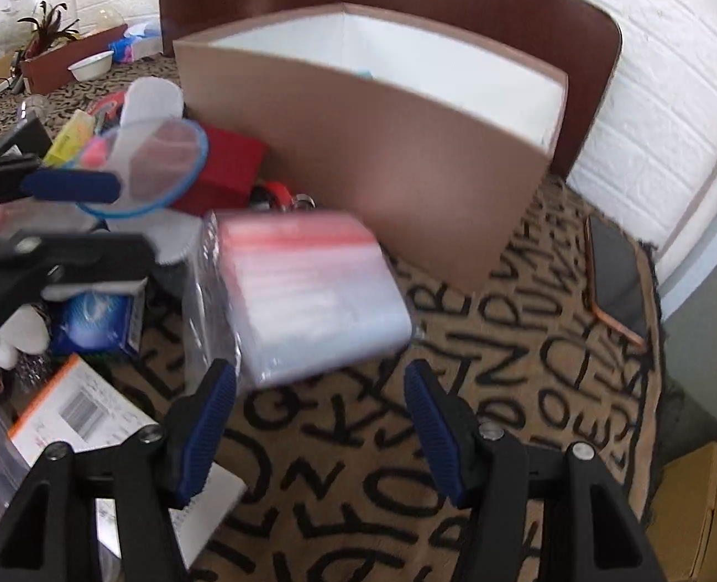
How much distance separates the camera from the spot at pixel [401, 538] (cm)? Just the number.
12.8
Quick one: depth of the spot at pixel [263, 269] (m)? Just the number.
0.164
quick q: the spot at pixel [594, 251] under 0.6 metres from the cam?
yes
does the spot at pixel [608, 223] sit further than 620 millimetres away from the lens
no
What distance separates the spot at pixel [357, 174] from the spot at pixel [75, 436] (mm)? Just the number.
205
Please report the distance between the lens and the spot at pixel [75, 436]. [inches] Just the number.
4.0
